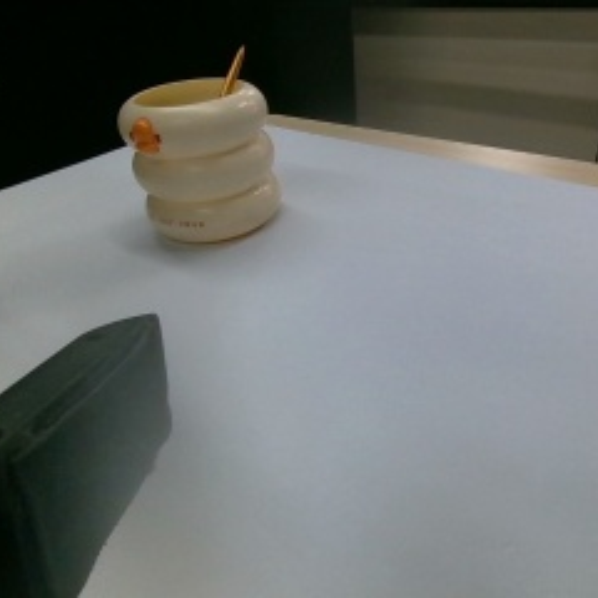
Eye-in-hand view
open gripper how much for the cream holder at pixel 195,133? (in centimetres)
About 9.4 cm

Give me the depth of the cream holder at pixel 195,133. (in centimetres)
About 34.7 cm

